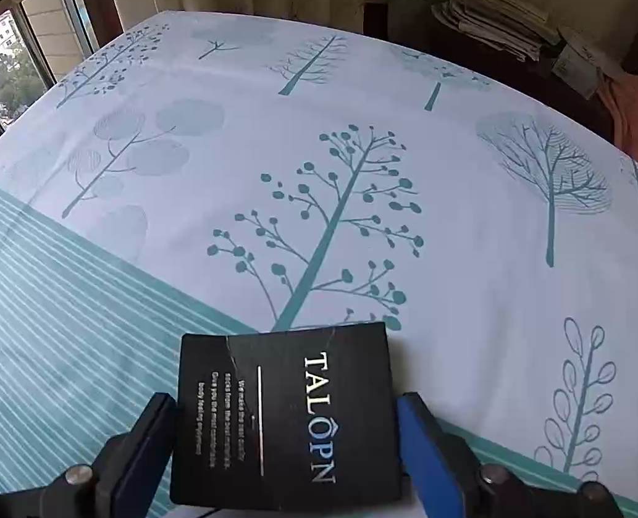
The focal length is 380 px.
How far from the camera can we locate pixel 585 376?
0.418 ft

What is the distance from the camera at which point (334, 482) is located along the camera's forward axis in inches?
3.90

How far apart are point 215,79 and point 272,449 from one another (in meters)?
0.215

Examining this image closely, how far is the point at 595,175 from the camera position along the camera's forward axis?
7.71 inches

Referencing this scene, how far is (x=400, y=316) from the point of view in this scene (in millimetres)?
139

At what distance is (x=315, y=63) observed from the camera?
0.231 m

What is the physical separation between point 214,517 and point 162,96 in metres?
0.228

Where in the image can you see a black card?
(285,454)

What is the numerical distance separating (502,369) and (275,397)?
0.285ft

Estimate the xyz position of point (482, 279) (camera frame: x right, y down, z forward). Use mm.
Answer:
(69, 8, 149)

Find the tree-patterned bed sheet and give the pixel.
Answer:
(346, 152)

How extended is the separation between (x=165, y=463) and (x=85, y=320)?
74mm

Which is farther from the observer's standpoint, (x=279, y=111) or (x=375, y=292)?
(x=279, y=111)

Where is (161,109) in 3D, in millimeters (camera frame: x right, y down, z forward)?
(-92, -93, 202)

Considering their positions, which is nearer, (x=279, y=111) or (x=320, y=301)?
(x=320, y=301)

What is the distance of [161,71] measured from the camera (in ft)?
0.746

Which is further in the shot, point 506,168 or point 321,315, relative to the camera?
point 506,168

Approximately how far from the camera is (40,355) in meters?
0.122

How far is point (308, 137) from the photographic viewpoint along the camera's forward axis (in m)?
0.188
